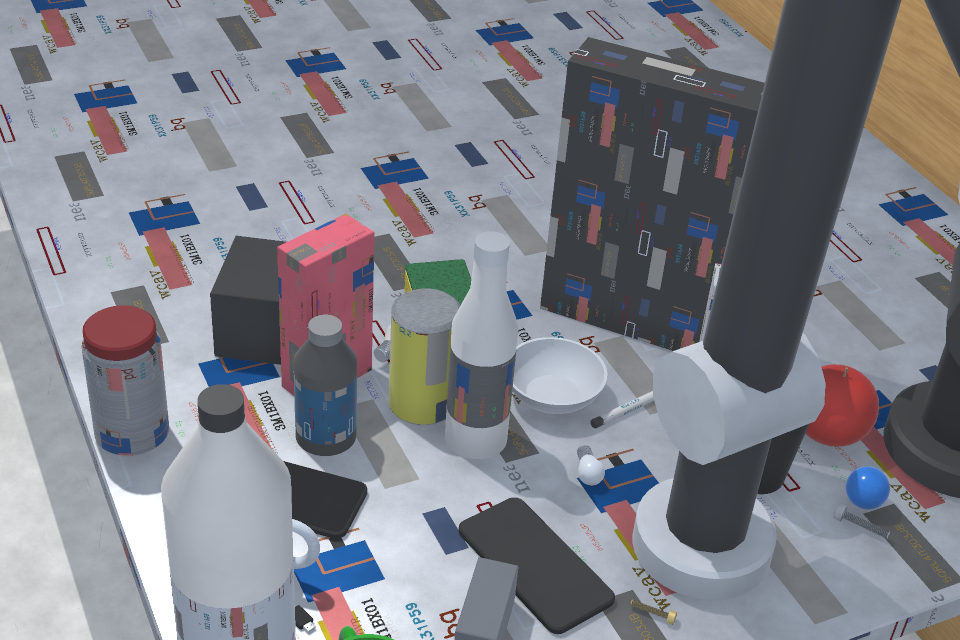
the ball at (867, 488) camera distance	130 cm
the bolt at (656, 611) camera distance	121 cm
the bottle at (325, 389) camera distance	129 cm
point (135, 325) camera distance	126 cm
